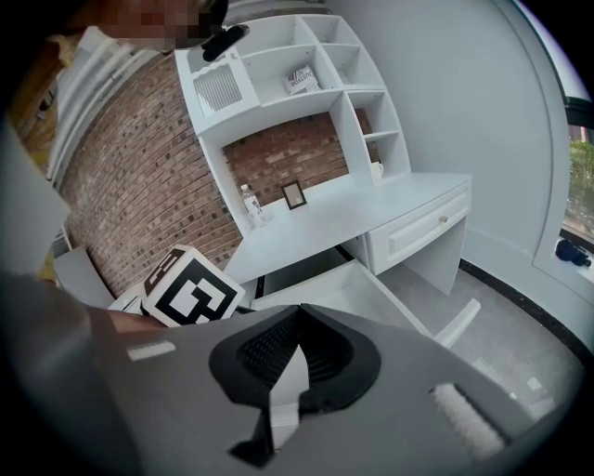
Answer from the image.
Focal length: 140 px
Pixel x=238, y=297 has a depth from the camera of 0.12 meters.
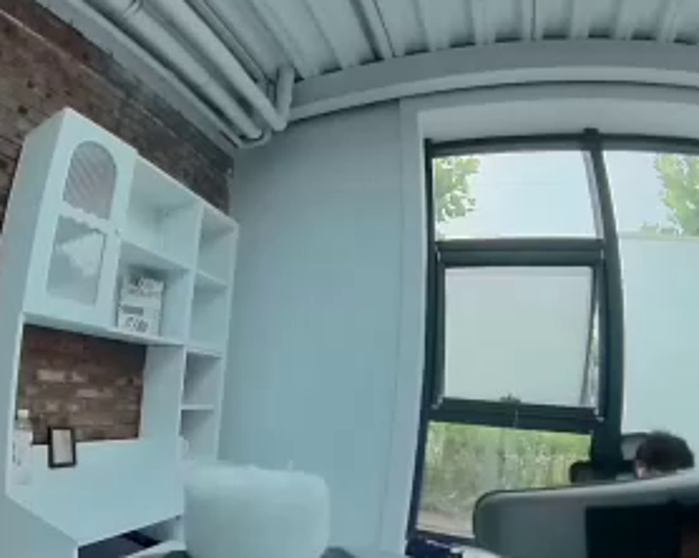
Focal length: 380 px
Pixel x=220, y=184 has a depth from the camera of 2.17 meters.
